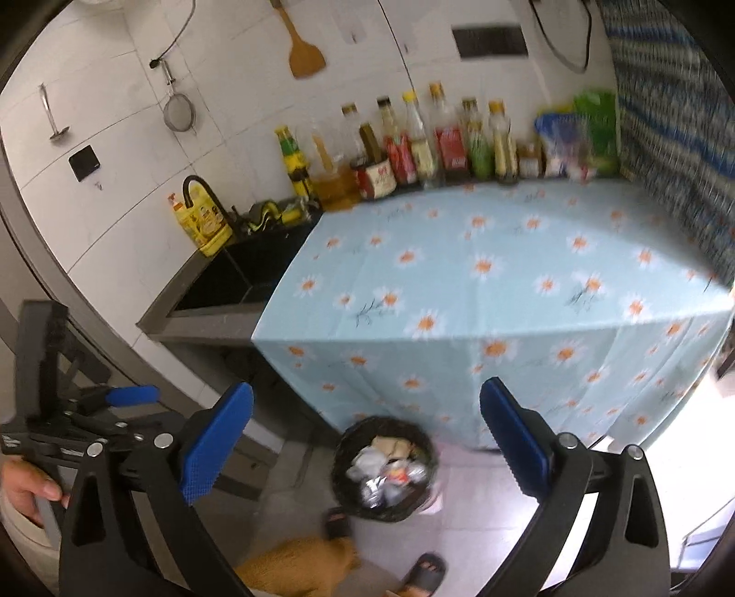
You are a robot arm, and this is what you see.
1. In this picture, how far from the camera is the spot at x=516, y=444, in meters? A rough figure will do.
Around 0.08m
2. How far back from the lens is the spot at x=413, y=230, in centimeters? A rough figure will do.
Around 53cm
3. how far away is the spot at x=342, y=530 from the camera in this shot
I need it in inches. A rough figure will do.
Around 34in
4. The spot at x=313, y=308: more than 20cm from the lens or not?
Yep
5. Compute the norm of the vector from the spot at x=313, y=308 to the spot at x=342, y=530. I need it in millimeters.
Around 969mm
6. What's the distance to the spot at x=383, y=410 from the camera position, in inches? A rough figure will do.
Around 23in
